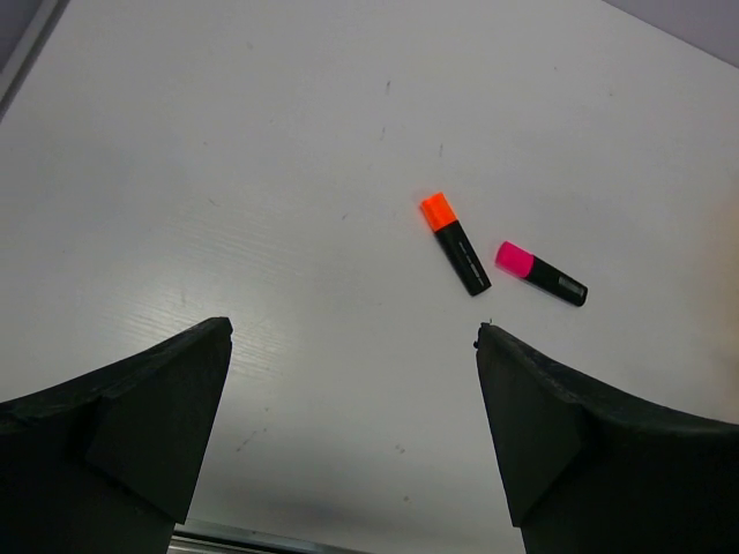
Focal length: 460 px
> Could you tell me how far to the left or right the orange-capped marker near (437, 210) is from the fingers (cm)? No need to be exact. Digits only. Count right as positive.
7
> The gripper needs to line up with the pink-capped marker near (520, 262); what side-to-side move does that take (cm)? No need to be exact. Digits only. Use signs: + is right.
15
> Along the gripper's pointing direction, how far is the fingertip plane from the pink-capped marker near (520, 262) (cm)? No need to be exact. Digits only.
22
